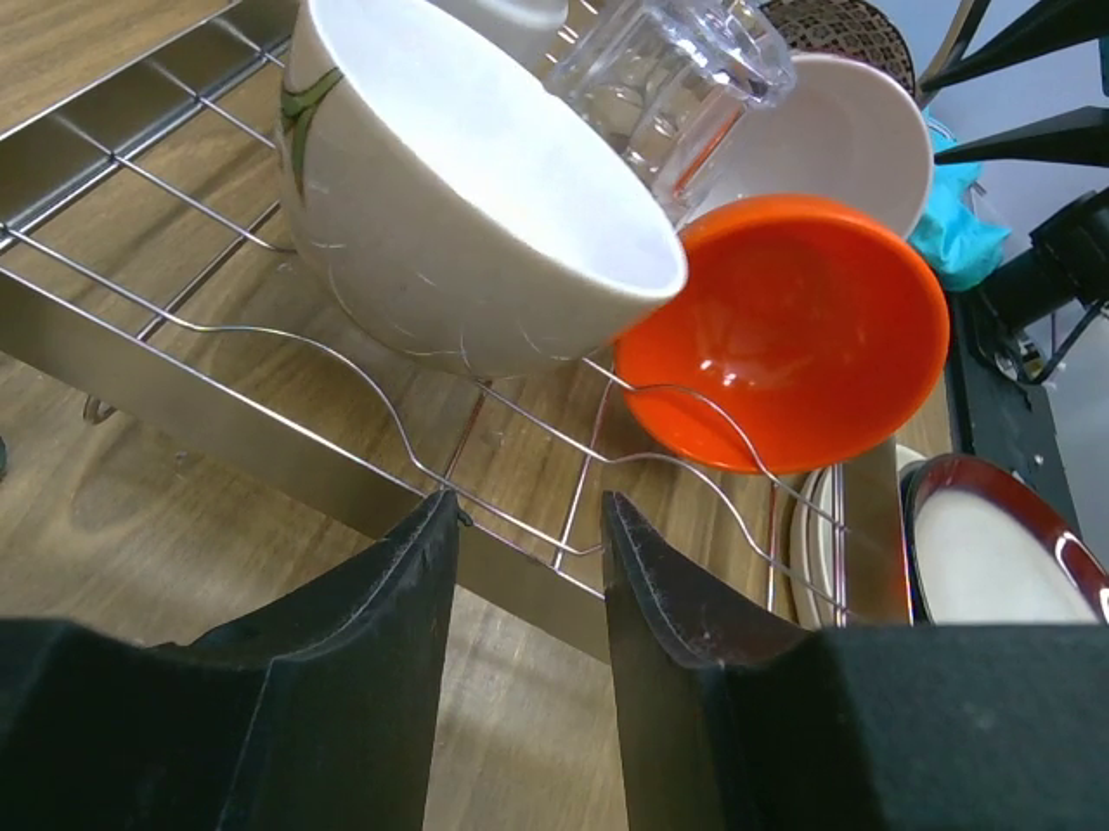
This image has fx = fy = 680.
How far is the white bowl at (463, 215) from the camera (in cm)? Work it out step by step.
Physical span ~ 8.9 cm
Opposite edges: (293, 47), (595, 348)
Span in the image = sqrt((595 - 293)**2 + (348 - 47)**2) = 426 px
Distance = focal length * physical span / span in the image = 680 * 8.9 / 426 = 14.2 cm
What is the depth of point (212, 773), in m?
0.05
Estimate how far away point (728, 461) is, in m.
0.28
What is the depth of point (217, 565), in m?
0.19
